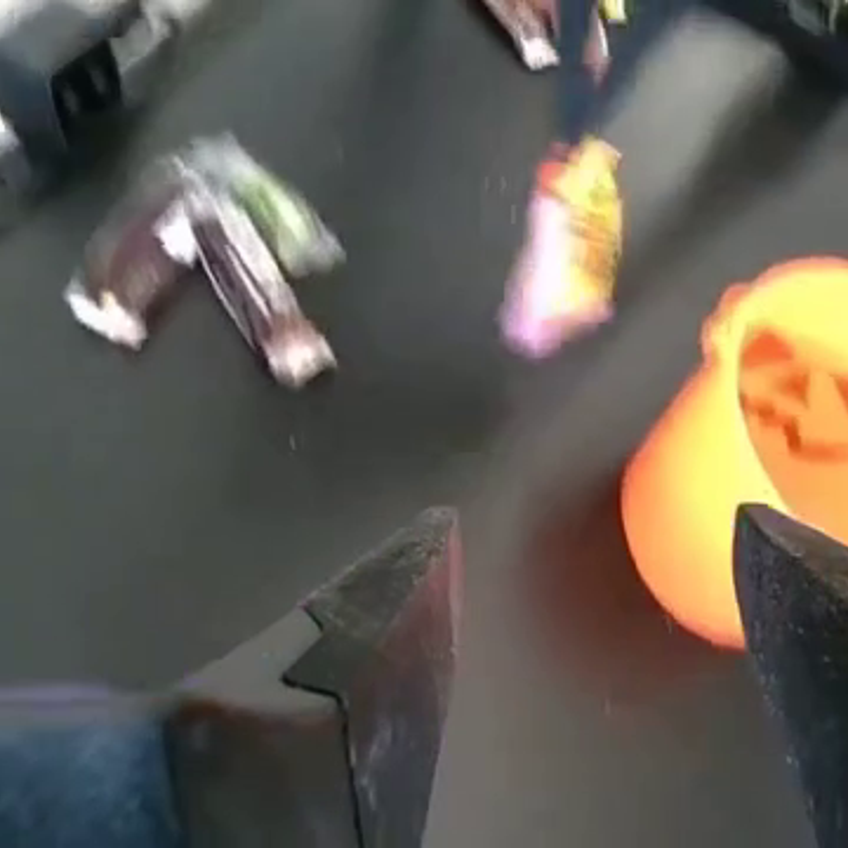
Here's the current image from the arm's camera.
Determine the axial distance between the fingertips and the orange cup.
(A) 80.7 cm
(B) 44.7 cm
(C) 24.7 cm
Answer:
(C) 24.7 cm
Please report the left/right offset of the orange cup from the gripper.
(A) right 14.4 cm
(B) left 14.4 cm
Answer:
(A) right 14.4 cm
